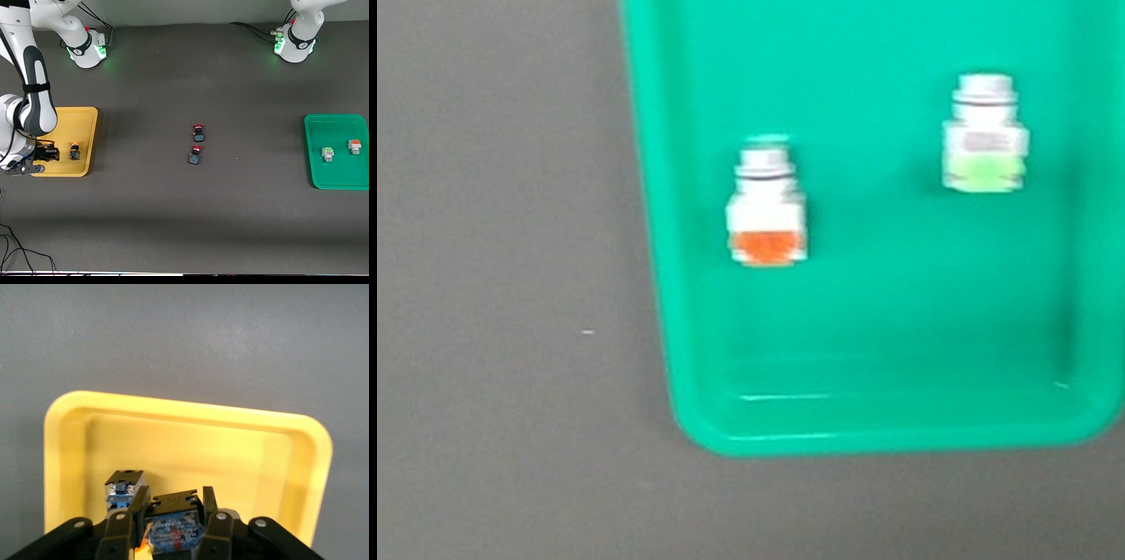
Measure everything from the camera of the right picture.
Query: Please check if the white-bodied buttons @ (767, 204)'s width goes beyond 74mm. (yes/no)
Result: no
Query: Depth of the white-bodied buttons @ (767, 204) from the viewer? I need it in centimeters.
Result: 47.9cm
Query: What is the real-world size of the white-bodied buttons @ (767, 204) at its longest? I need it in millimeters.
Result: 69mm
